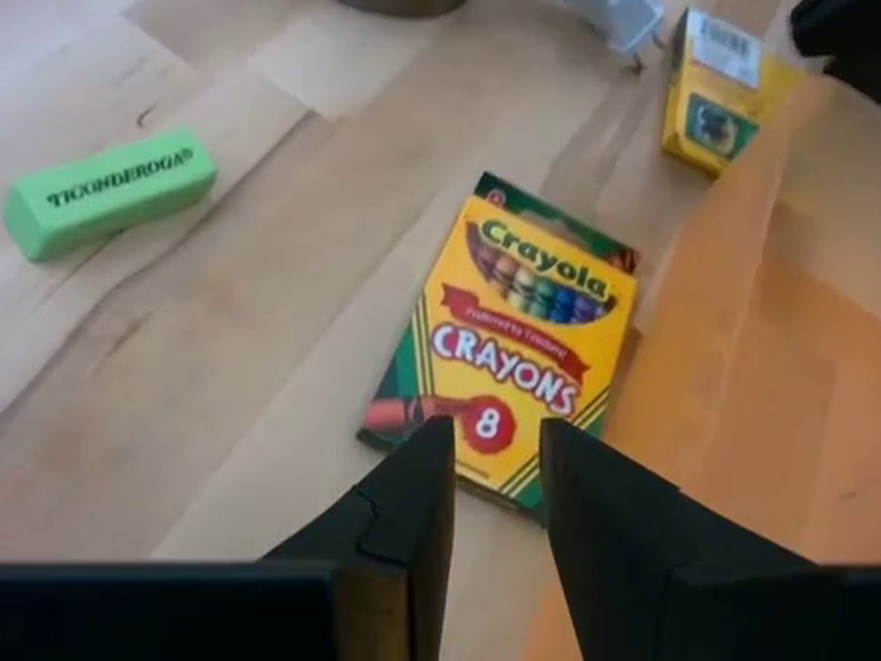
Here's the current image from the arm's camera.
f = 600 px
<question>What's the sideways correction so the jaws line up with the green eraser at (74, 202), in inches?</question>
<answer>left by 4.5in</answer>
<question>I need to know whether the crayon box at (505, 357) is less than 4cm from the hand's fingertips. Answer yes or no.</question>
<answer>no</answer>
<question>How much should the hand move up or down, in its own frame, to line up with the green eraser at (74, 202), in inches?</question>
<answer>up by 1.3in</answer>
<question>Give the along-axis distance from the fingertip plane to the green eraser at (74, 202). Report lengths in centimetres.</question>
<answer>7.4cm</answer>
